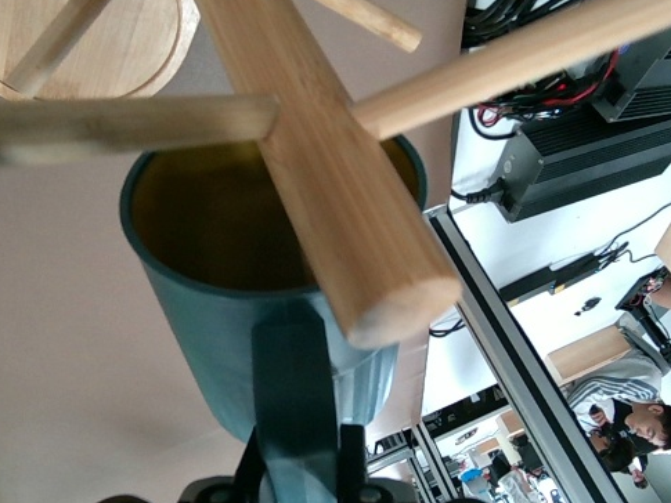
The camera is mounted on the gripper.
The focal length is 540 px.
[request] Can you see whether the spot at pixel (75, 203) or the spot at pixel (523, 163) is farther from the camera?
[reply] The spot at pixel (523, 163) sits farther back.
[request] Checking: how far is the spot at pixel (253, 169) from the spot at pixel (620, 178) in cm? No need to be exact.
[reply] About 65cm.
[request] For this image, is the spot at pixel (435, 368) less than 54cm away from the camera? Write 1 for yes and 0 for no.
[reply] 0
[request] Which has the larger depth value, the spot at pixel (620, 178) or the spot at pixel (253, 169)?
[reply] The spot at pixel (620, 178) is deeper.
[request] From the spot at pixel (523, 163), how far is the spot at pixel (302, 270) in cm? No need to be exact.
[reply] My estimate is 48cm.
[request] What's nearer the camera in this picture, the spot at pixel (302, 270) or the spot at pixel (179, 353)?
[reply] It's the spot at pixel (302, 270).
